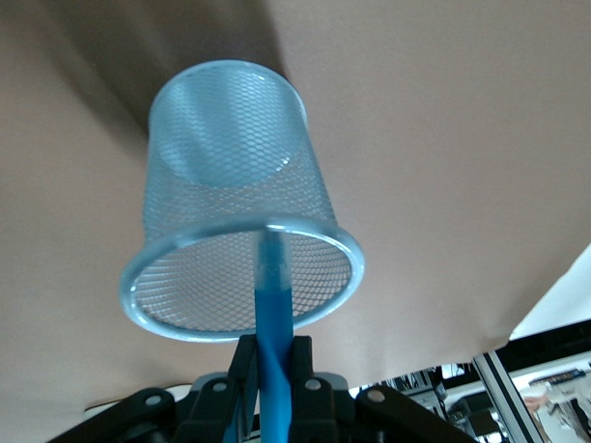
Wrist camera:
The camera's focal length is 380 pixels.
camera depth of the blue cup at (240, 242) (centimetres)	16.5
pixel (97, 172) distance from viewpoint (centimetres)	19.9
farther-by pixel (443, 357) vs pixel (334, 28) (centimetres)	52.2
